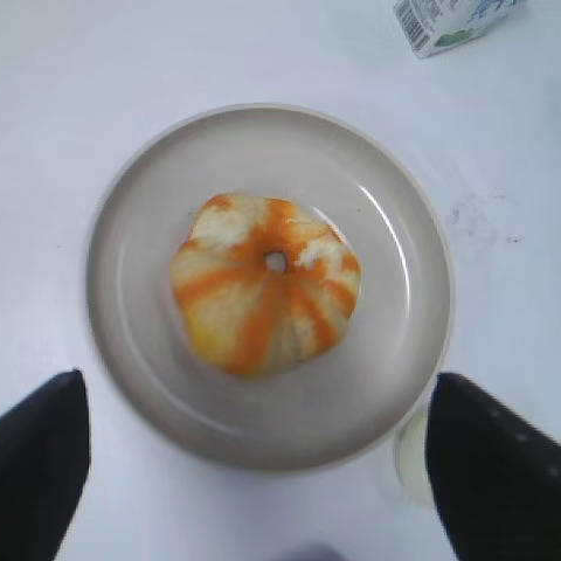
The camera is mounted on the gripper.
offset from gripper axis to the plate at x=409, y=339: 9.3cm right / 9.0cm down
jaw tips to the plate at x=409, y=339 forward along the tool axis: 20.6cm
